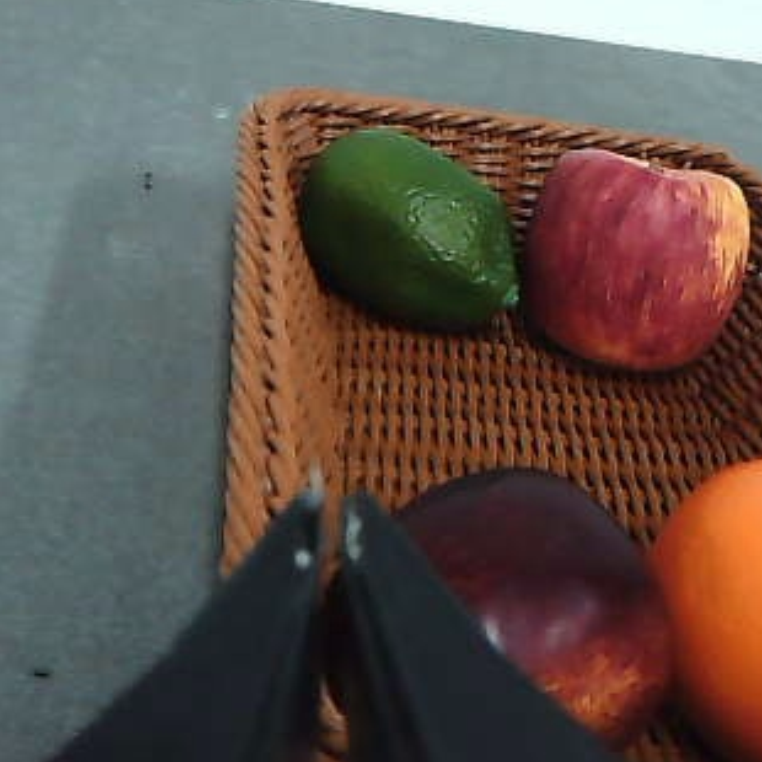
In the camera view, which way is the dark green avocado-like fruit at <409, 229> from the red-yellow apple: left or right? left
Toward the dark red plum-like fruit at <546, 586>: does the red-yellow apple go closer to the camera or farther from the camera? closer
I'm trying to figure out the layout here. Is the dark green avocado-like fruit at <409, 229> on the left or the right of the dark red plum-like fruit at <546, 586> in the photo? left
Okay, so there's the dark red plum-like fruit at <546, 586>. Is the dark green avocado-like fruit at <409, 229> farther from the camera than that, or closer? farther
